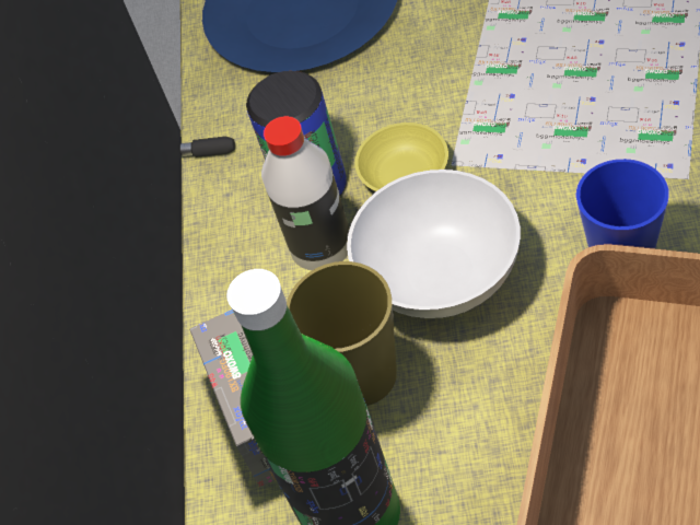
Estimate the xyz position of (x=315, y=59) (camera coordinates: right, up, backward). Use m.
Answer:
(-0.034, 0.202, -1.171)

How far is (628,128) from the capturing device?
41.89 inches

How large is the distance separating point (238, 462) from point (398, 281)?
0.205 meters

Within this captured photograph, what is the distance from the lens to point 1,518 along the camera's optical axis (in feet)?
3.685

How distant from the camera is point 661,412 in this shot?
0.893 metres

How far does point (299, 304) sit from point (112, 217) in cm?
83.5

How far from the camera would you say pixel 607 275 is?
0.937 metres

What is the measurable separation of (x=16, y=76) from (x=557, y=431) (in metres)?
0.820

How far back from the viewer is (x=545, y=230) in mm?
1015

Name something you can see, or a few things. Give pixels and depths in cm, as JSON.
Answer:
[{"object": "plug", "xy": [208, 147], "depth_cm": 112.6}, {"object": "bottle", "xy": [304, 196], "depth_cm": 95.2}, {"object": "bowl", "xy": [399, 153], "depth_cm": 109.1}]

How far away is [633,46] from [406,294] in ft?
1.137

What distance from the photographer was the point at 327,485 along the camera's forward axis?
2.528 feet

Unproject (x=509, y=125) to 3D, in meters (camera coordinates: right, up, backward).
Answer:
(0.148, 0.128, -1.092)

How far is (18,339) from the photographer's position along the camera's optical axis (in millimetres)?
1246

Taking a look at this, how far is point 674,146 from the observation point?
1.043m
